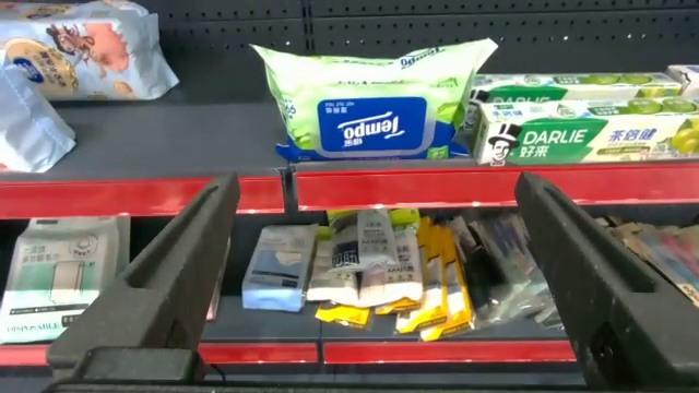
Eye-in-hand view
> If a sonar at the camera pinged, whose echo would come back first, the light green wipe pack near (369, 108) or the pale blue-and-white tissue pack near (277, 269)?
the light green wipe pack
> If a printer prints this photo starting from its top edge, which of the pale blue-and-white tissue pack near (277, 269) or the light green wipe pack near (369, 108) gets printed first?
the light green wipe pack
